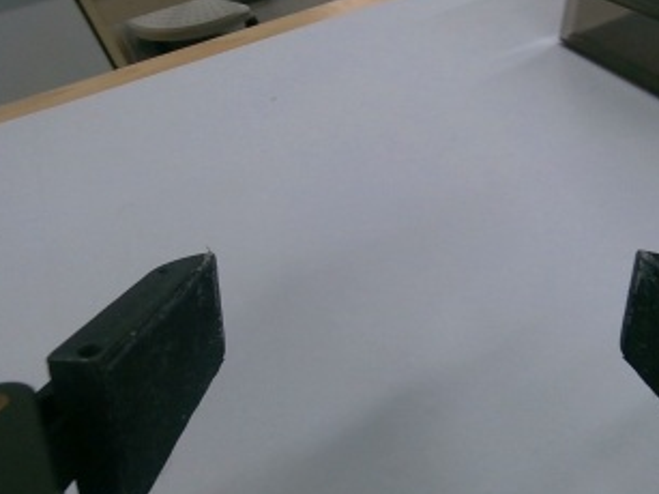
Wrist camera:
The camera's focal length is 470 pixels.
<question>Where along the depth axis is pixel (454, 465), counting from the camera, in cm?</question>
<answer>It's about 12.9 cm away.</answer>
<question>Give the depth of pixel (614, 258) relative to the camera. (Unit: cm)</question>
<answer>I'd estimate 16.2 cm.</answer>
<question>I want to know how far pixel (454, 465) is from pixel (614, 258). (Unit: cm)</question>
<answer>About 9.6 cm.</answer>
